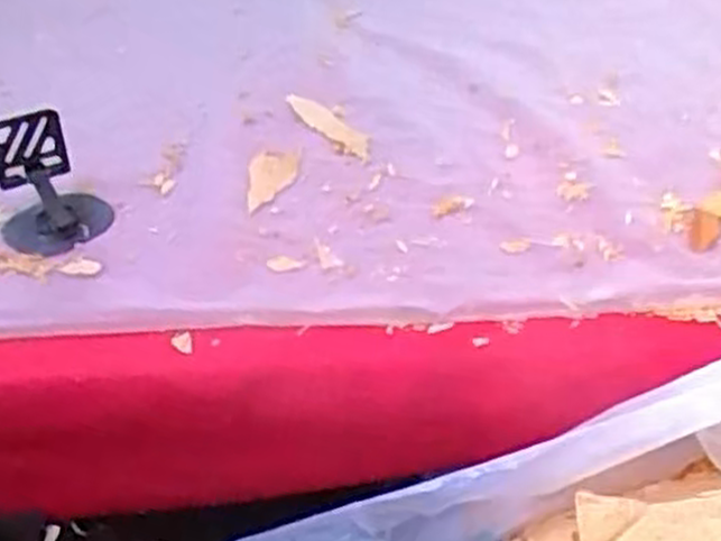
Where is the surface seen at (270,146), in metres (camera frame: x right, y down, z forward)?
(-0.081, -0.113, 0.819)

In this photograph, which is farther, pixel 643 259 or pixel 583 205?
pixel 583 205

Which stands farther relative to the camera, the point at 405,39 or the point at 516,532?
the point at 405,39

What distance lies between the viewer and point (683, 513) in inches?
18.70

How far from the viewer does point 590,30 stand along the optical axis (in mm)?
926

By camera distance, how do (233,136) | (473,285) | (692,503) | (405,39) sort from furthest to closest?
(405,39) > (233,136) > (473,285) > (692,503)

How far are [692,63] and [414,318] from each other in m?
0.467

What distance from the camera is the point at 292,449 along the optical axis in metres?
0.612

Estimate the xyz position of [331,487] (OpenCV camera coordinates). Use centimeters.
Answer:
(-2.0, 15.1, 62.4)

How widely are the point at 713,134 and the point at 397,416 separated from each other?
1.323ft

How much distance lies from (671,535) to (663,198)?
316mm

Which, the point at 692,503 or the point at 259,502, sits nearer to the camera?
the point at 692,503

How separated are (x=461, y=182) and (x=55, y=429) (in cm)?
36.7

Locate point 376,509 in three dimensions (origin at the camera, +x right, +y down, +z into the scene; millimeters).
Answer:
(9, 141, 530)

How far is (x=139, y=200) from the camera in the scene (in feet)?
2.504

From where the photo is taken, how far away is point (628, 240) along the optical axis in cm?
65.7

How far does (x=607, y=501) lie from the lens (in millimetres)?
489

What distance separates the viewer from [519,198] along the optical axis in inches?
28.49

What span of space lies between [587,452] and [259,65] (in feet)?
1.897

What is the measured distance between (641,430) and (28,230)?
502mm

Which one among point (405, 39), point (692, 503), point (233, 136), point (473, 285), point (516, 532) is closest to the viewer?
point (692, 503)

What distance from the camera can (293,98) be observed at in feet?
2.794

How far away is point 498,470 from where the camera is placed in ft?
1.646
